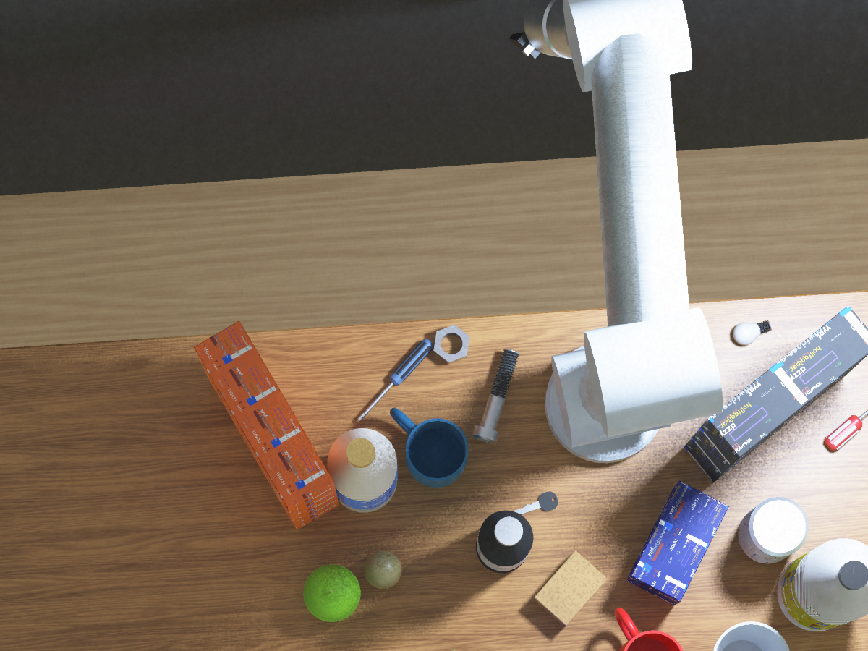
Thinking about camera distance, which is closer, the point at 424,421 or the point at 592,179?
the point at 424,421

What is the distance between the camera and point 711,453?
11.391 feet

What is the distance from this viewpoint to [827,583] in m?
3.321

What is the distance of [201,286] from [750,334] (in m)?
1.190

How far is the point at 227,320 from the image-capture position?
4.561 meters

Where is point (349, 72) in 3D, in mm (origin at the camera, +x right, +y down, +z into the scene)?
(-105, -316, 3950)

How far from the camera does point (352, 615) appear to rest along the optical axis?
3.582 metres

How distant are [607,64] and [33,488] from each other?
0.872 m

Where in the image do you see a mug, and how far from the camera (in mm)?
(644,637), 3572 mm

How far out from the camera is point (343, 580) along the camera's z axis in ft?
11.588

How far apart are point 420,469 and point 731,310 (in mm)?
402

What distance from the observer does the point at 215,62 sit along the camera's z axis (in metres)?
3.845

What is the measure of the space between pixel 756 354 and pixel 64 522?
81.4 centimetres

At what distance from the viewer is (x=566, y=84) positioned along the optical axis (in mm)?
4104

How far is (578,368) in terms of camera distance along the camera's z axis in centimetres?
345.7

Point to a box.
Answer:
(267,424)

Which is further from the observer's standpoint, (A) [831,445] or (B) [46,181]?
(B) [46,181]

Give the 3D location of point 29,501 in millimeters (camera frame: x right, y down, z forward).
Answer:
(-461, 201, 3596)

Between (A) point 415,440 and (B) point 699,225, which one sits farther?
(B) point 699,225
